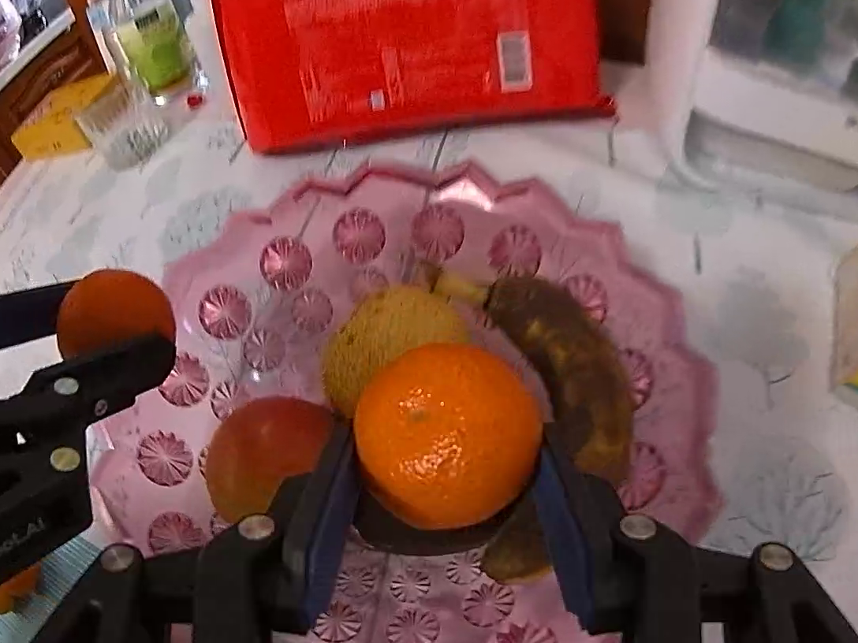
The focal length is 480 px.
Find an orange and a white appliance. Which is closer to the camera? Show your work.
Orange: at (449, 422), depth: about 9.7 cm
White appliance: at (804, 81), depth: about 20.3 cm
Comparison: 9.7 < 20.3
Closer to the camera: orange
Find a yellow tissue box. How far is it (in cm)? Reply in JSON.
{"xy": [46, 135], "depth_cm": 42.6}
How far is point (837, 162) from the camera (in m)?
0.25
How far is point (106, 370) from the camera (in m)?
0.11
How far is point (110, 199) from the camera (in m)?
0.38
